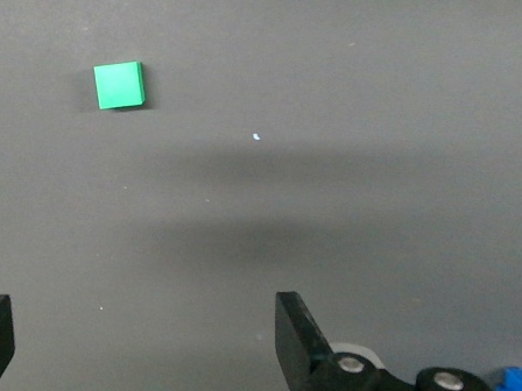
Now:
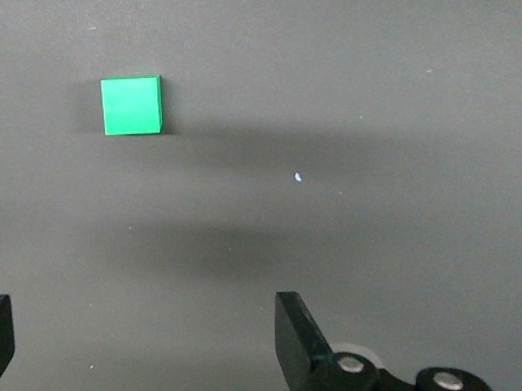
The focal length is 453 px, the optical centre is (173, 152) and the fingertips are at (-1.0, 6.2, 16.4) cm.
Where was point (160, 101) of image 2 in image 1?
[141, 80]
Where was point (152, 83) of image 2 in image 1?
[133, 65]
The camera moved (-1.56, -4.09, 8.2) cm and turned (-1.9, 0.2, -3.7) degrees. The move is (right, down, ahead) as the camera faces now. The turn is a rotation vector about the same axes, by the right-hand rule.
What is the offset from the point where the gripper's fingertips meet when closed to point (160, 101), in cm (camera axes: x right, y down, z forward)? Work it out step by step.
Same point in image 1: (141, 80)
Lens distortion: small
Corrected for the turn = (141, 80) rotated by (1.9, -0.2, 3.7) degrees = (144, 63)
Parallax in y = 63 - 101 = -38 px
Pixels from centre = 63 - 152 = -89 px
Depth = (focal length * move down - pixels from centre * move ahead) / parallax = (453 * (-4.09) - (-89) * 8.2) / (-38) = (-1852.77 - (-729.8)) / (-38) = -1122.97 / (-38) = 29.6 cm
Right of the camera = (x - centre x) * depth / focal length = (160 - 173) * 29.6 / 453 = -0.8 cm
Down from the camera = (y - centre y) * depth / focal length = (101 - 152) * 29.6 / 453 = -3.3 cm
From the fingertips = (right, down, depth) - fingertips = (-0.8, -3.3, 29.6) - (-1.0, 6.2, 16.4) = (0.2, -9.5, 13.2) cm
Between the fingers? no
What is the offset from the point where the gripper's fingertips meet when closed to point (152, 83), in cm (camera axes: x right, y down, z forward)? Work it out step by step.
Same point in image 1: (133, 65)
Lens distortion: small
Corrected for the turn = (133, 65) rotated by (1.9, -0.2, 3.7) degrees = (137, 47)
Parallax in y = 47 - 83 = -36 px
Pixels from centre = 47 - 152 = -105 px
Depth = (focal length * move down - pixels from centre * move ahead) / parallax = (453 * (-4.09) - (-105) * 8.2) / (-36) = (-1852.77 - (-861)) / (-36) = -991.77 / (-36) = 27.5 cm
Right of the camera = (x - centre x) * depth / focal length = (152 - 173) * 27.5 / 453 = -1.3 cm
Down from the camera = (y - centre y) * depth / focal length = (83 - 152) * 27.5 / 453 = -4.2 cm
From the fingertips = (right, down, depth) - fingertips = (-1.3, -4.2, 27.5) - (-1.0, 6.2, 16.4) = (-0.3, -10.4, 11.1) cm
Between the fingers? no
